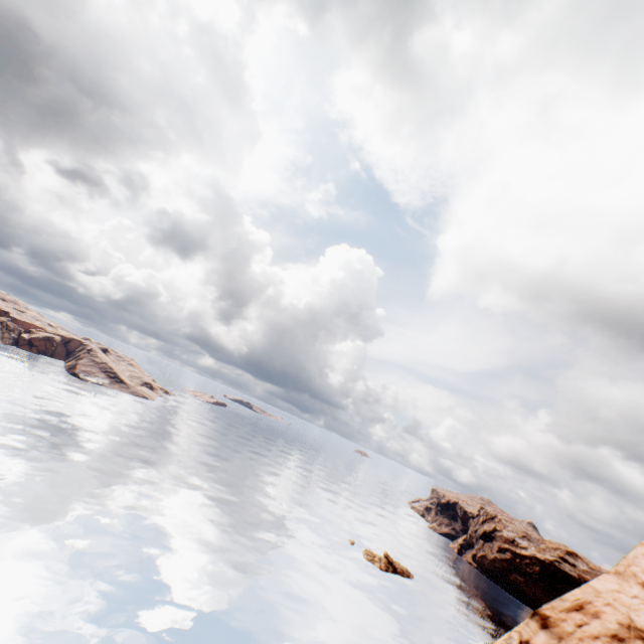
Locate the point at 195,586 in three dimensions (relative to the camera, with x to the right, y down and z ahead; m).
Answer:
(-13.71, 28.69, 34.97)

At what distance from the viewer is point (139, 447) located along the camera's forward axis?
2744 inches

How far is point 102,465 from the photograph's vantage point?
53.8m

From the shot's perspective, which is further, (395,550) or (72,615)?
(395,550)

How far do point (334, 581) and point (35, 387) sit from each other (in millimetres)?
82453

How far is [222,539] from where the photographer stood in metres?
46.8

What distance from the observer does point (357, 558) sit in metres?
60.5

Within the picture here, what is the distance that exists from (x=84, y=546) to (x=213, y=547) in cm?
1600

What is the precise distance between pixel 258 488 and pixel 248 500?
1070cm

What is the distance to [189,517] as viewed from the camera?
161ft

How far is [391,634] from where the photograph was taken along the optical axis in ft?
136

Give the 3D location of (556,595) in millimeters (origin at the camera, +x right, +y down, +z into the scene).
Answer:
(51124, 59444, 70062)

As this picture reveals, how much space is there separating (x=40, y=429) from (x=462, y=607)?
273 feet

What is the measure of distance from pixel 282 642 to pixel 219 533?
63.6 feet

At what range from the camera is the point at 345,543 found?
65.6 metres

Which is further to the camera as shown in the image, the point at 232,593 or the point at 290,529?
the point at 290,529

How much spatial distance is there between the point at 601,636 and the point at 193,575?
144 ft

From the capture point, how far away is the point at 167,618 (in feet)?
96.1

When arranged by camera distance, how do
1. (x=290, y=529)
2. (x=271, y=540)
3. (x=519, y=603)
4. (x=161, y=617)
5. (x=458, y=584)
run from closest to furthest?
(x=161, y=617) → (x=271, y=540) → (x=290, y=529) → (x=458, y=584) → (x=519, y=603)

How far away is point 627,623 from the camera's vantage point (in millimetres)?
32938

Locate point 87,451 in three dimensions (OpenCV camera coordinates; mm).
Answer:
(-41296, 22726, 56594)

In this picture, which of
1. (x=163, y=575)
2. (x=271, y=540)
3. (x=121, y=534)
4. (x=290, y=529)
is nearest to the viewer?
(x=163, y=575)

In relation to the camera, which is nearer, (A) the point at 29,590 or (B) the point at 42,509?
(A) the point at 29,590
